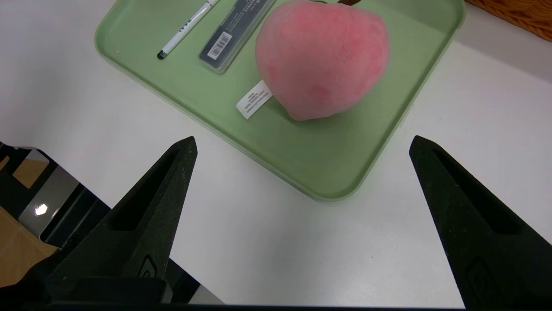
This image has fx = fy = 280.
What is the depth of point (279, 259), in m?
0.288
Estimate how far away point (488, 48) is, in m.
0.293
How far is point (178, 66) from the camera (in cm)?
34.2
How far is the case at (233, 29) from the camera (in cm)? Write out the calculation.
Physical size: about 3.7 cm
Opposite edges: (222, 21), (248, 39)
Apparent size = sqrt((248 - 222)^2 + (39 - 21)^2) = 32 px
Distance from the camera = focal length * physical size / apparent size = 280 * 3.7 / 32 = 32.4 cm
